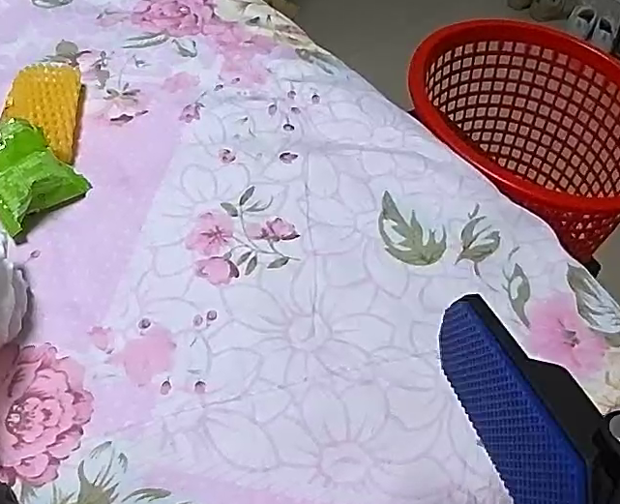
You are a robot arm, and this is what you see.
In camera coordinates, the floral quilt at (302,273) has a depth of 27 cm.
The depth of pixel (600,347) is 25 cm.
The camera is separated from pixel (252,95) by 34 cm.
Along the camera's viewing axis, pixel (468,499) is 21 cm out.
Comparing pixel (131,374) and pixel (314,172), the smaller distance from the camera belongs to pixel (131,374).
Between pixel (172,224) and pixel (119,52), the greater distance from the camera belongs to pixel (119,52).
